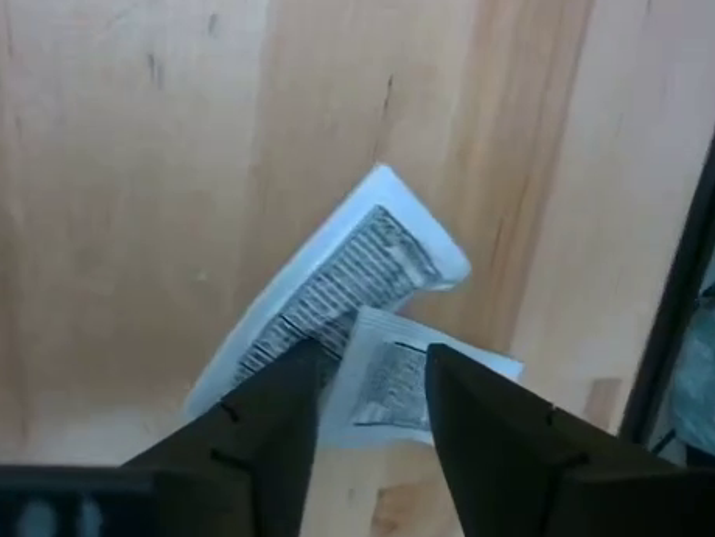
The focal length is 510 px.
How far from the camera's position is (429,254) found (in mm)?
119

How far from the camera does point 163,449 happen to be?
2.39 inches

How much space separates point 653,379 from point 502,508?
0.424ft

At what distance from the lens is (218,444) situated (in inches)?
2.44

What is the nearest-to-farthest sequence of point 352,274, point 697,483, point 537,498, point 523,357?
1. point 697,483
2. point 537,498
3. point 352,274
4. point 523,357

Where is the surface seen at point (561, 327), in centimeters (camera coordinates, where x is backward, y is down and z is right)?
(-15.6, 1.8, 6.1)

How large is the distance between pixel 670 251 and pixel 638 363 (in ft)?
0.129

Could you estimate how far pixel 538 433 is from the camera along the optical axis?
2.72 inches

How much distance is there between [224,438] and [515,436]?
0.039 m

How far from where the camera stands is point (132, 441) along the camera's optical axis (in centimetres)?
10.3

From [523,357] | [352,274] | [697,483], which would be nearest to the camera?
[697,483]

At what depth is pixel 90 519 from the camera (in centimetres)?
3.5

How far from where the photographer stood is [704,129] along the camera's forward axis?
6.57 inches

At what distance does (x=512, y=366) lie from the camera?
14.5 centimetres

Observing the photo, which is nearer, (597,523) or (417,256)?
(597,523)

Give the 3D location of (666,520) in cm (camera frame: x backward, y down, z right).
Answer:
(-4.6, 2.2, 2.7)

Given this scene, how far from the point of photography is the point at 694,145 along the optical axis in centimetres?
16.6

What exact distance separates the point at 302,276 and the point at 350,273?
1.1cm

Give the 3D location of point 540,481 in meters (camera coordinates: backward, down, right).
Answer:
(-0.065, 0.027, 0.023)

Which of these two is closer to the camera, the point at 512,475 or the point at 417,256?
the point at 512,475

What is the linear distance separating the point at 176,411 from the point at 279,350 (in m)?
0.027

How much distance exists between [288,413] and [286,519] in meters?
0.019
